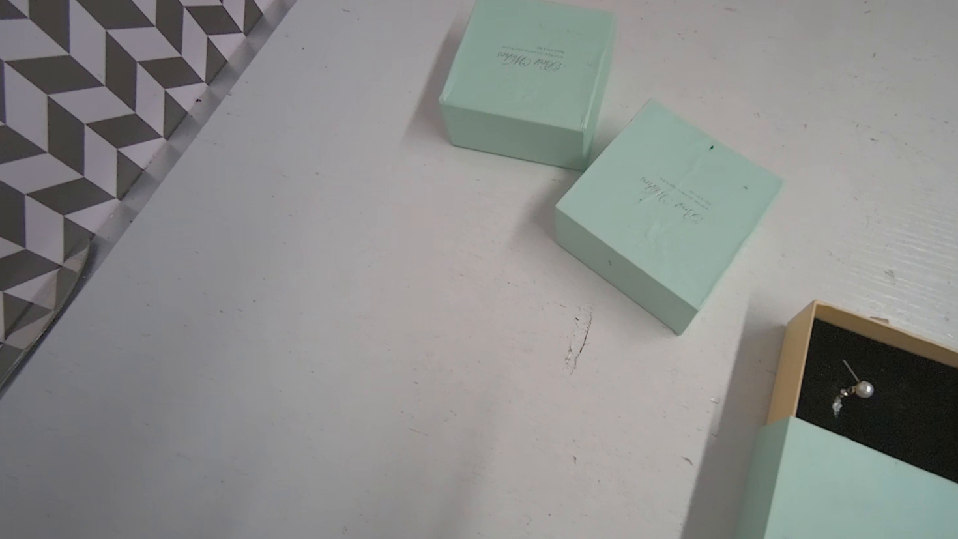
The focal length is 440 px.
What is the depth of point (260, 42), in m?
0.327
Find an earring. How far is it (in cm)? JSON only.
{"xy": [862, 390], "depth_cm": 21.0}
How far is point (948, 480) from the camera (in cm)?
18.4
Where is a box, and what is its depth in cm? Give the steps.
Pixel: (527, 77)
Opposite edges: (510, 155), (541, 1)
Span in the image = sqrt((541 - 510)^2 + (155 - 1)^2) = 157 px
True span ≈ 9.2 cm
Depth = focal length * true span / span in the image = 440 * 9.2 / 157 = 25.8 cm
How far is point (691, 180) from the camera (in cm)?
23.2
